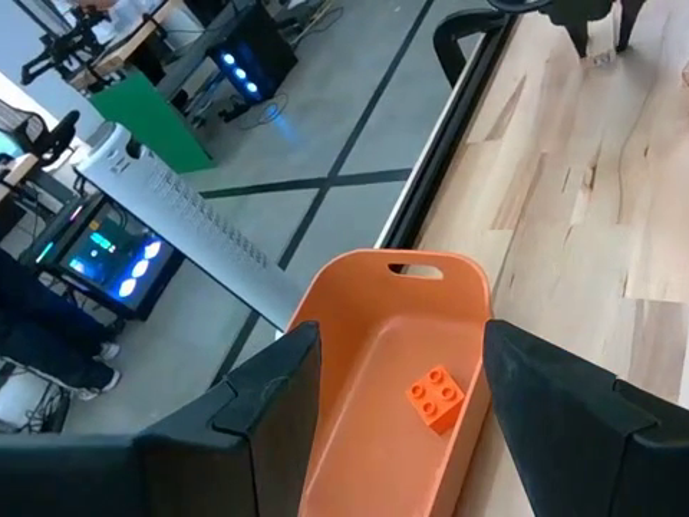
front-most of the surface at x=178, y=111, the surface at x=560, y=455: The surface at x=560, y=455
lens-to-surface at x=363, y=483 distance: 0.33 m
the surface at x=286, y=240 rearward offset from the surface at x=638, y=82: 1.80 m
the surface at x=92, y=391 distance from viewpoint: 2.35 m
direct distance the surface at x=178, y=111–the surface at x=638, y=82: 3.40 m
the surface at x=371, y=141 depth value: 2.32 m
